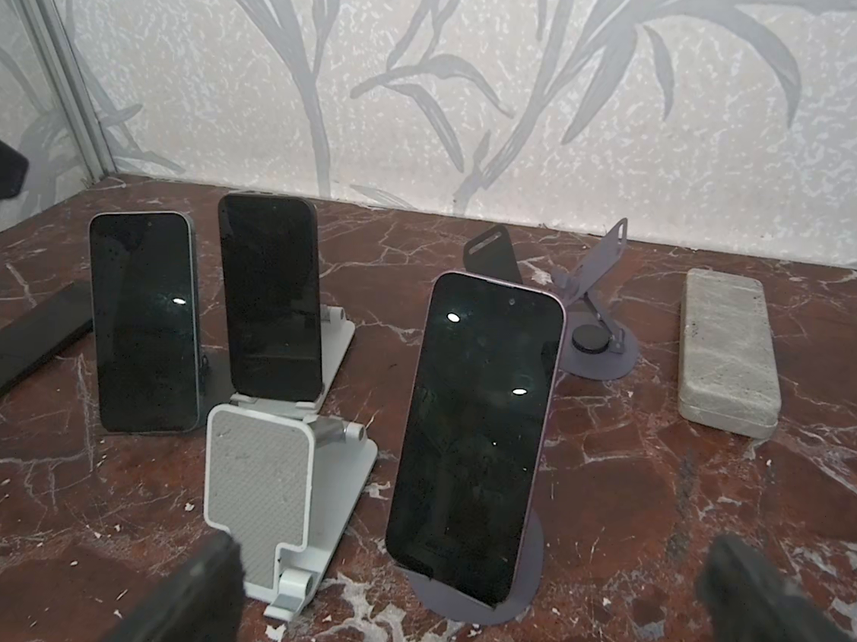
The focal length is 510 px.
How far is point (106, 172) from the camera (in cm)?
82.5
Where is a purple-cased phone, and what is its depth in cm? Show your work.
Pixel: (474, 436)
Edges: (445, 584), (504, 281)
Span in pixels = √((504 − 445)² + (584 − 281)²) = 309 px
True span ≈ 14.5 cm
Depth = focal length × true span ÷ span in pixels = 510 × 14.5 ÷ 309 = 23.9 cm
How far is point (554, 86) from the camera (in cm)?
59.6
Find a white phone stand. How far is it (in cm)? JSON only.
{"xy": [268, 491], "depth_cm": 27.7}
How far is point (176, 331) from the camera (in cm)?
36.1
